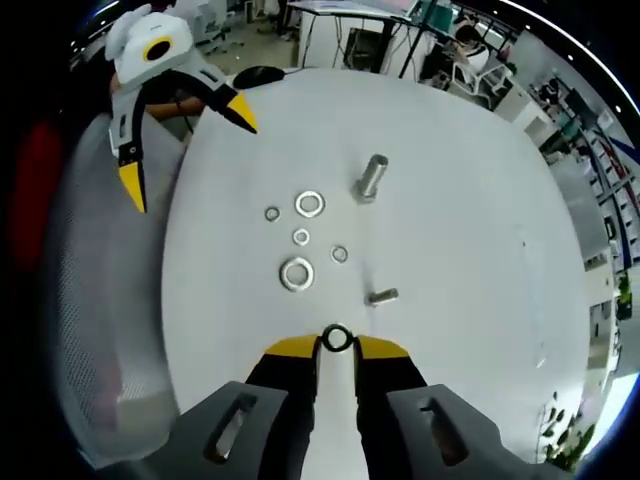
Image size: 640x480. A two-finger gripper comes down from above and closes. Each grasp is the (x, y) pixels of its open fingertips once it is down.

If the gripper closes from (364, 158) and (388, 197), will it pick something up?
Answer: Yes

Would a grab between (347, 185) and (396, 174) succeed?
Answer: Yes

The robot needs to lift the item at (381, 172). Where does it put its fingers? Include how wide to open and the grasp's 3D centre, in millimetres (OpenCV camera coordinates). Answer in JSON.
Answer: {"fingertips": [[349, 184], [391, 170]], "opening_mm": 60, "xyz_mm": [49, -75, 227]}

